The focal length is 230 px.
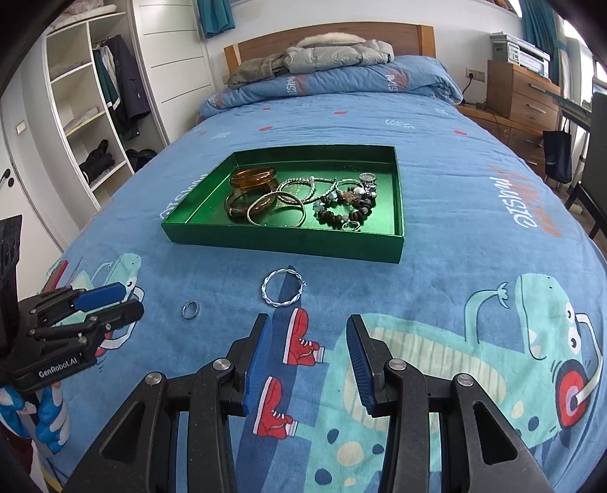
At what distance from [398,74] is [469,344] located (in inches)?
51.98

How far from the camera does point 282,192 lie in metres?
0.30

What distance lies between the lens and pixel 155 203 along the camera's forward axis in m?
0.41

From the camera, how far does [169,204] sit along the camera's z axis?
0.38m

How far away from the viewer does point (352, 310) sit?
190mm

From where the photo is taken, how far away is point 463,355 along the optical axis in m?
0.14

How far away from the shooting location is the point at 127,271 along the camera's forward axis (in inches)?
11.05

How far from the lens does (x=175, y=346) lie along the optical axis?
193mm

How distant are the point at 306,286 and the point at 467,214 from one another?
0.22 m

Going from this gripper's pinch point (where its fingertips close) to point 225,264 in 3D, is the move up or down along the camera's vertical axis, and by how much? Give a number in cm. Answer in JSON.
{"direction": "up", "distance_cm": 3.0}

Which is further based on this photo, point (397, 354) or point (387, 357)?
point (397, 354)

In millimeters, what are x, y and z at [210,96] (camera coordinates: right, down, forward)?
(-646, -1067, 1160)

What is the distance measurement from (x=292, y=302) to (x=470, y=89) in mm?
2022

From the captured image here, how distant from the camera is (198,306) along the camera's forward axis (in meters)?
0.22

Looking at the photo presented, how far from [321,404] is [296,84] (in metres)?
1.37

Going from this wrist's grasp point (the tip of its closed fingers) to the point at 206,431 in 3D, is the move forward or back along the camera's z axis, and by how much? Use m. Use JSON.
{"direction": "back", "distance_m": 0.083}

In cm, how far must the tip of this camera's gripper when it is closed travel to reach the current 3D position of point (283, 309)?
7.5

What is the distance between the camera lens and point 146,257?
0.952 feet

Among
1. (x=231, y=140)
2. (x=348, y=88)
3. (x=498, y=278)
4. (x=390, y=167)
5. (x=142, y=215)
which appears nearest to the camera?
(x=498, y=278)

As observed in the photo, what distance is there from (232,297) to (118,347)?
174 mm

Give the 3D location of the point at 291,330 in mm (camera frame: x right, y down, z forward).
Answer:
(-15, 59, 188)

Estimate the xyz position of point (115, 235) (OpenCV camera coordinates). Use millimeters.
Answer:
(-411, -49, 368)

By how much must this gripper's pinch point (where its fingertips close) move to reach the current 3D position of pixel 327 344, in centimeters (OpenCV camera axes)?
(1.4, 3.2, 4.7)

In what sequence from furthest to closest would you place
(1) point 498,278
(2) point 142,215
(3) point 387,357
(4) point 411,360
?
(2) point 142,215 → (1) point 498,278 → (4) point 411,360 → (3) point 387,357

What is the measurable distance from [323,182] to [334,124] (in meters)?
0.34

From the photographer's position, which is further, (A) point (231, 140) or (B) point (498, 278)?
(A) point (231, 140)

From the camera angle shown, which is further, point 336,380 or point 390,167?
point 390,167
